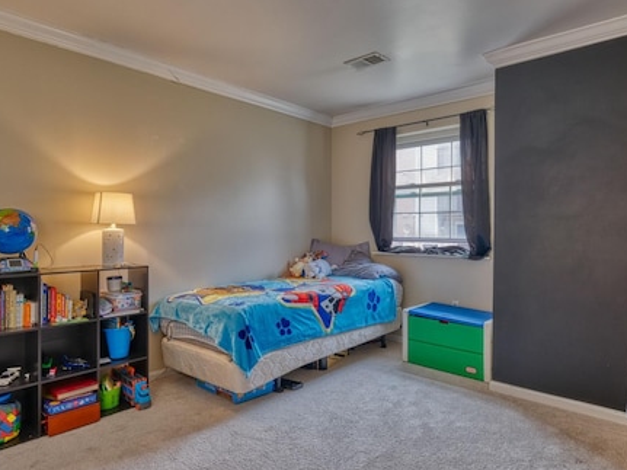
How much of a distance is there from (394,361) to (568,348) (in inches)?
56.9

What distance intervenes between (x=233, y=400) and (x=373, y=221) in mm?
2441

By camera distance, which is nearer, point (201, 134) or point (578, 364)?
point (578, 364)

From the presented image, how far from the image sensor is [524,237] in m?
2.91

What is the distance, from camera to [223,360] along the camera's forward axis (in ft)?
9.06

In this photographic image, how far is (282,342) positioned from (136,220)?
1.47 metres

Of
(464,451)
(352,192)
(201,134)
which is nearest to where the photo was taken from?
(464,451)

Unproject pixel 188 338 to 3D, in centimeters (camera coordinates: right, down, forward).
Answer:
(-93, 77, 308)

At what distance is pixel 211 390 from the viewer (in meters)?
3.03

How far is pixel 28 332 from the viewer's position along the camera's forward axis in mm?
2437

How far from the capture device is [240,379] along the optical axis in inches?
105

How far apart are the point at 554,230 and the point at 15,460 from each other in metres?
3.44

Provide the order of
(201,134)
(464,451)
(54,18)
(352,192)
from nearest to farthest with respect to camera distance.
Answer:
(464,451) < (54,18) < (201,134) < (352,192)

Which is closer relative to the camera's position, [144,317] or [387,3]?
[387,3]

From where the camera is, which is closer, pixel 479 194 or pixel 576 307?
pixel 576 307

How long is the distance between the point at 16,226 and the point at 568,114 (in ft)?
11.3

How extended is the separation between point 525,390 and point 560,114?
1922 mm

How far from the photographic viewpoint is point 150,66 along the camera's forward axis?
325 cm

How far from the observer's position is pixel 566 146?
2.70 metres

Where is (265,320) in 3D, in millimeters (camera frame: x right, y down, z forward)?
(-326, 589, 2833)

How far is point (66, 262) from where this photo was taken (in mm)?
2860

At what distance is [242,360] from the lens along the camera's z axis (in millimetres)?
2652

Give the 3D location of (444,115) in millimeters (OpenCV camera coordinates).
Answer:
(1293, -1173, 4029)
